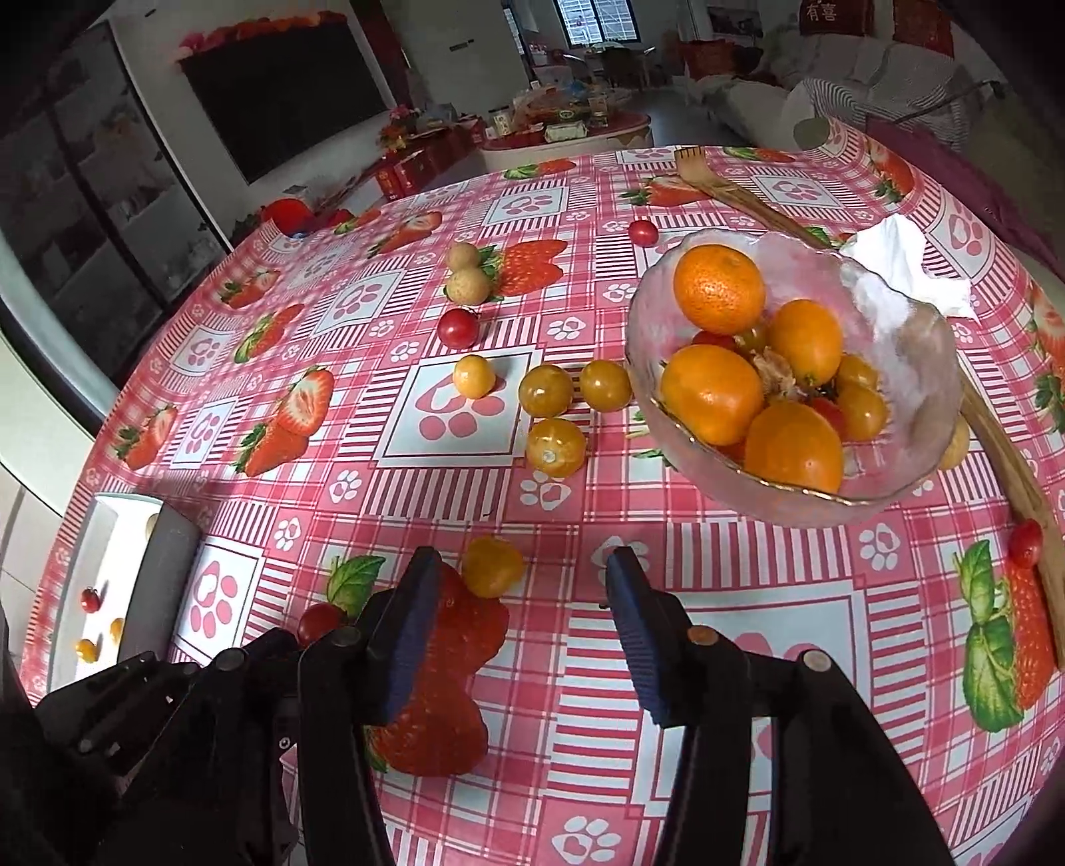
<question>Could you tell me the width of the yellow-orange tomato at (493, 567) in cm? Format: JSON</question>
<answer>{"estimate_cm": 2.0}</answer>
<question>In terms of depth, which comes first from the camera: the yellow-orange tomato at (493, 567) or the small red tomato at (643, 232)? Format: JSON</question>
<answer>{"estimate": "yellow-orange tomato"}</answer>
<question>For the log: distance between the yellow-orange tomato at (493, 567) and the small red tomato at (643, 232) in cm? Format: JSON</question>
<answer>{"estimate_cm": 22.1}</answer>
